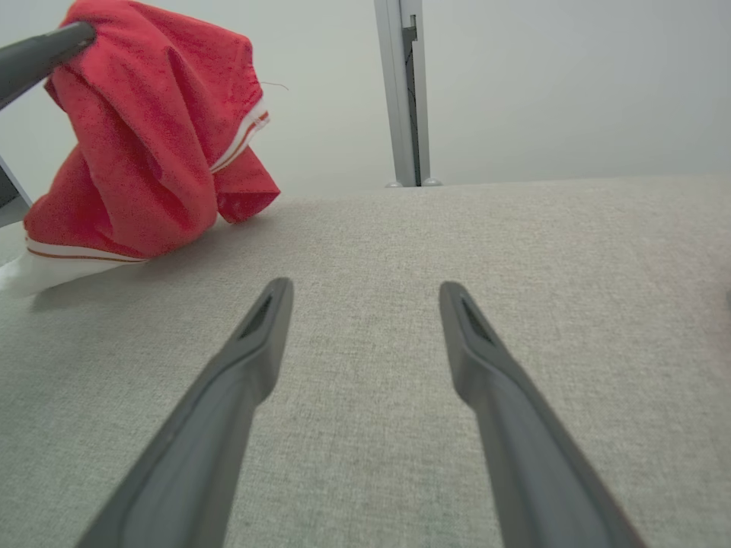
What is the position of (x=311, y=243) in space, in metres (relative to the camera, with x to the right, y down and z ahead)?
(-0.045, -0.025, 0.306)

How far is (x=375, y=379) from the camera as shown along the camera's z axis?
0.619 feet

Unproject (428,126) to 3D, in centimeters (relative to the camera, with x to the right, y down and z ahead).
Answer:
(10.5, -24.7, 61.5)

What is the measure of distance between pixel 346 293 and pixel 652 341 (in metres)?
0.171

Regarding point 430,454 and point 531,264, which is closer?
point 430,454

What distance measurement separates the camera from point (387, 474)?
15.2 cm

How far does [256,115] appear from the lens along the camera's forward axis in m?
0.281

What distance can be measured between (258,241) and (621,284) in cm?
26.9

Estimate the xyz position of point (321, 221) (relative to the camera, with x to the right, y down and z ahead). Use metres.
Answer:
(-0.041, -0.049, 0.343)

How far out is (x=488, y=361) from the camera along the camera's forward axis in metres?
0.080

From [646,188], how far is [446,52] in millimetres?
370

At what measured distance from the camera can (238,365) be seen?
7.7 cm

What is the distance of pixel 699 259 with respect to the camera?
0.223 m

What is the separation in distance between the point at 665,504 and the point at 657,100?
0.596 metres

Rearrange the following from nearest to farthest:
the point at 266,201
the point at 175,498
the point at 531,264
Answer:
1. the point at 175,498
2. the point at 531,264
3. the point at 266,201

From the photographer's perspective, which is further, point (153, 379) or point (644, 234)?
point (644, 234)

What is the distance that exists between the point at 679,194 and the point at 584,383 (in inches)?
9.24

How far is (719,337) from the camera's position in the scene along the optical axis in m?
0.178

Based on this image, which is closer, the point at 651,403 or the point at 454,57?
the point at 651,403

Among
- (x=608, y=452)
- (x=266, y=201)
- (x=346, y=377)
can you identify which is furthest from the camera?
(x=266, y=201)

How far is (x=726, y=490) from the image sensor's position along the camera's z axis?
128 millimetres

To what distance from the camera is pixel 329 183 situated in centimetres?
70.9

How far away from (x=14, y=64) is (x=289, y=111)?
511 mm
